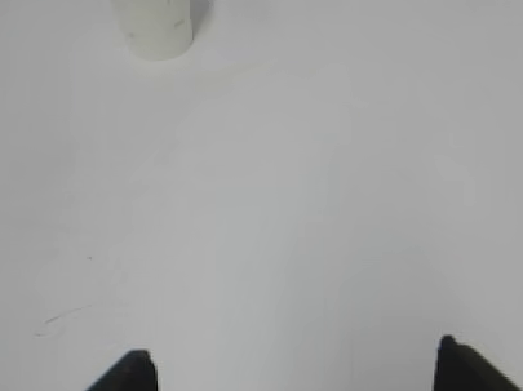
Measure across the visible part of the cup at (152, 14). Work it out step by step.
True size: about 5.5 cm
Opposite edges: (115, 14), (189, 14)
Size in pixels = 189 - 115 = 74 px
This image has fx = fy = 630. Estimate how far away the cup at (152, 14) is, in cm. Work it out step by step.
Distance from the camera = focal length * true size / size in pixels = 630 * 5.5 / 74 = 46.8 cm
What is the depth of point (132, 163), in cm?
44.6
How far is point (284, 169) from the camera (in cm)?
44.4
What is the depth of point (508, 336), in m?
0.372
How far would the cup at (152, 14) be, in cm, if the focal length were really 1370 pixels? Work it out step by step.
Distance from the camera = focal length * true size / size in pixels = 1370 * 5.5 / 74 = 101.8 cm
